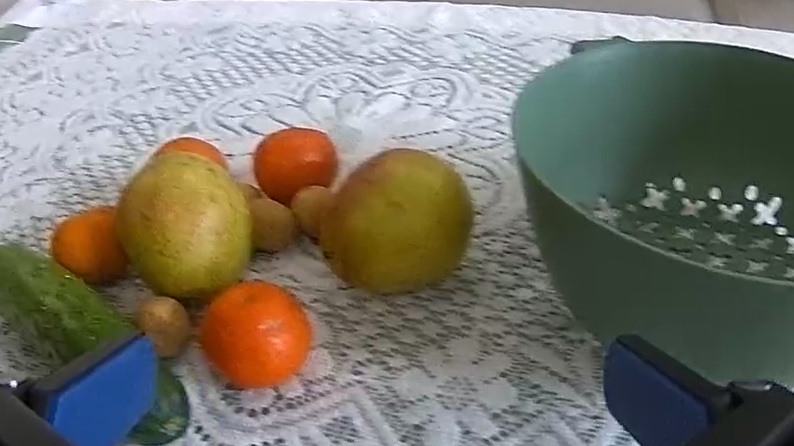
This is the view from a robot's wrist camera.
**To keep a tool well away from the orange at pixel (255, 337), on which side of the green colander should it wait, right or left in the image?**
Right.

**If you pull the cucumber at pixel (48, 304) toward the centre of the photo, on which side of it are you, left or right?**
Right.

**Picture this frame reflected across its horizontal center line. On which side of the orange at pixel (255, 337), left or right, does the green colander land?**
Right.

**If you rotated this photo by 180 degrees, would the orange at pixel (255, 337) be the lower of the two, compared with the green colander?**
No.

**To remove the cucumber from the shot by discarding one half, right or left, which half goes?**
Left.

